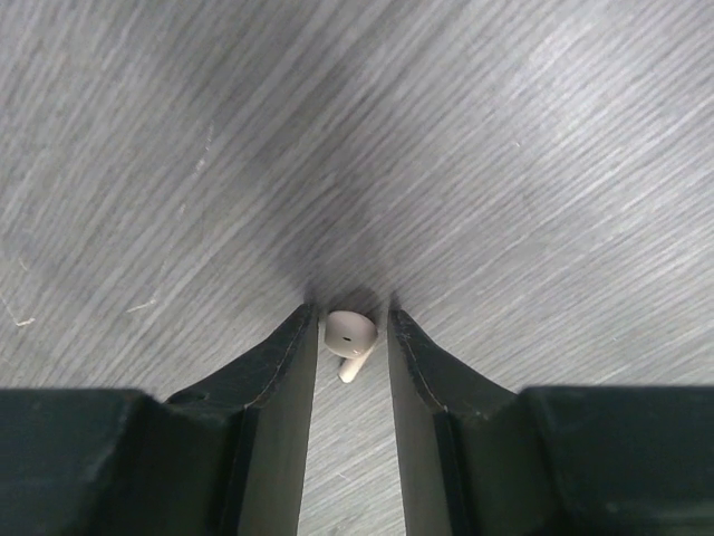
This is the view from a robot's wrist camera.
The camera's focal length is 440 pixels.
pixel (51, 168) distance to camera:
12.9 centimetres
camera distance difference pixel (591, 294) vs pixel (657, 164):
2.2 centimetres
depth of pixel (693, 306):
14.3 centimetres
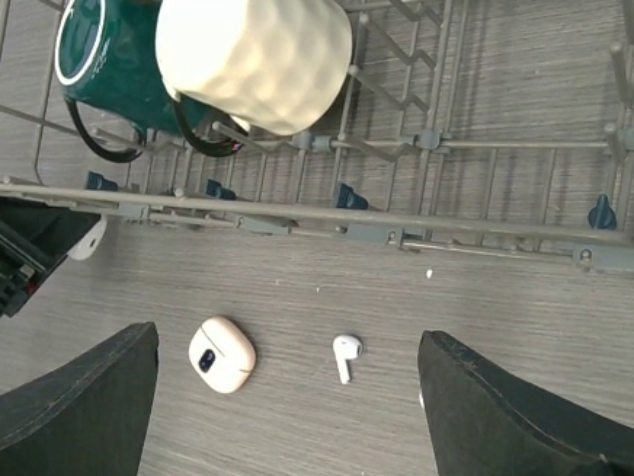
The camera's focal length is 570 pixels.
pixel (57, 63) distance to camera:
38.5 centimetres
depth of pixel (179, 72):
31.8 centimetres
